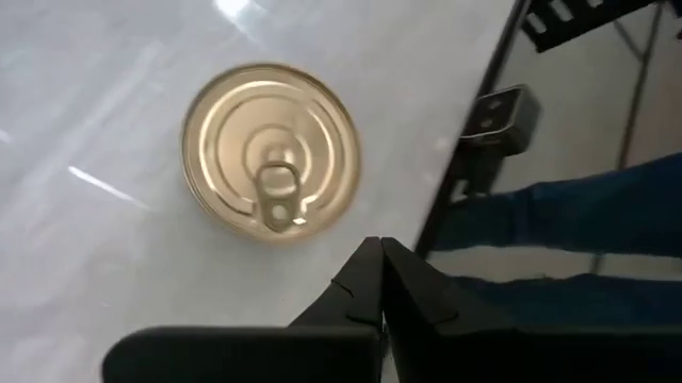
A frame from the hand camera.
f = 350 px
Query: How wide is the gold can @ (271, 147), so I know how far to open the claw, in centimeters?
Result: Close to 8.5 centimeters.
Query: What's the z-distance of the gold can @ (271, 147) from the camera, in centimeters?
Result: It's about 16.4 centimeters away.
